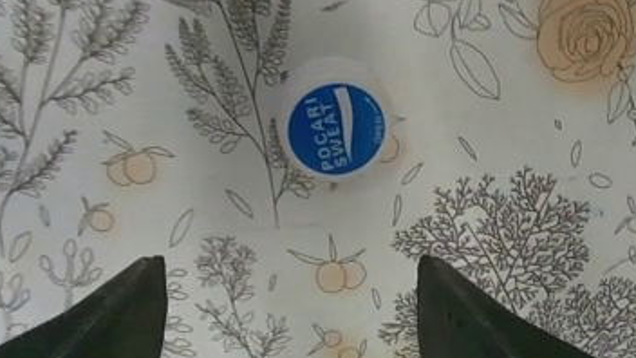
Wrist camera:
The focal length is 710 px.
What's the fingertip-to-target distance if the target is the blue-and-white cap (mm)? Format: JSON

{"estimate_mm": 45}

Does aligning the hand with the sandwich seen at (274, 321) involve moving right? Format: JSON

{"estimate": null}

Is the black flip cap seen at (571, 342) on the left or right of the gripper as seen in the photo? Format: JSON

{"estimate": null}

